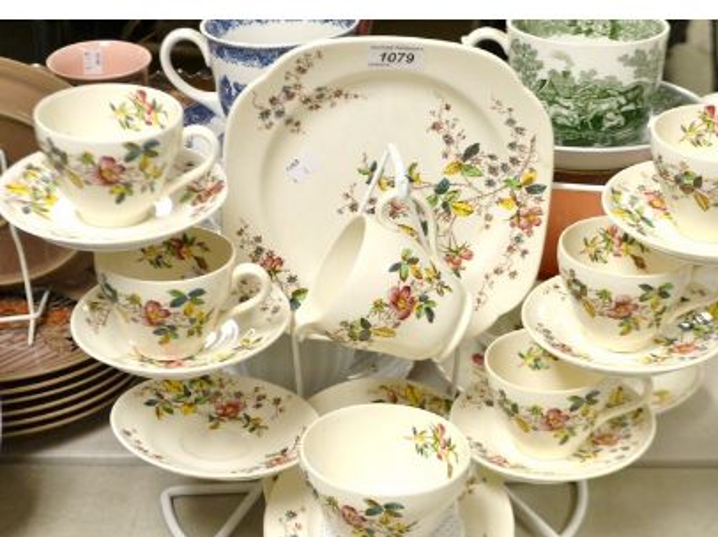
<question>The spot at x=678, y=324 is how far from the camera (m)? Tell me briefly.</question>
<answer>Somewhere near 1.18 meters.</answer>
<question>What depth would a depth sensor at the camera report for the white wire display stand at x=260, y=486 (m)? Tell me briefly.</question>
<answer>Somewhere near 1.25 meters.</answer>
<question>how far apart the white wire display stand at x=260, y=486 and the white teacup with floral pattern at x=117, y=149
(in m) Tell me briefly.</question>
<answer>Estimated: 0.30 meters.</answer>
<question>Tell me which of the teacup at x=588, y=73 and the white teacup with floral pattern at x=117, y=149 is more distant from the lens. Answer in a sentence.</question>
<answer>The teacup is further away.</answer>
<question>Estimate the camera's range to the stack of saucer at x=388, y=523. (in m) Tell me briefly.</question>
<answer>Around 1.11 meters.</answer>
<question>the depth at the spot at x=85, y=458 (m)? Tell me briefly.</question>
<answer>Somewhere near 1.31 meters.</answer>
